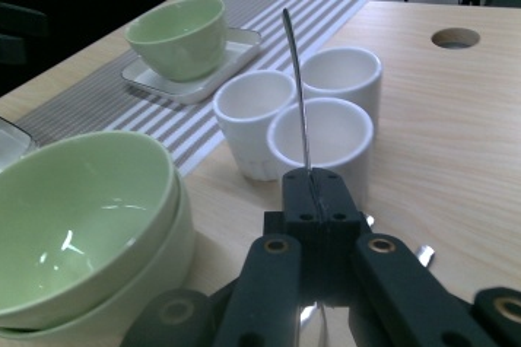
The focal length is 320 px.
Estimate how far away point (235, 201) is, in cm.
25.6
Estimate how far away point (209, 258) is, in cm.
22.6
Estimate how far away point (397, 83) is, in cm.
31.9
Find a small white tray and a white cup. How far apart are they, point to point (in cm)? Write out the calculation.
Small white tray: at (187, 92), depth: about 37.7 cm
White cup: at (259, 92), depth: about 25.8 cm
Difference across the image: about 9.8 cm
Depth difference = 37.7 - 25.8 = 11.9 cm
Distance = sqrt(difference across the image^2 + depth difference^2) = sqrt(9.8^2 + 11.9^2) = 15.4 cm
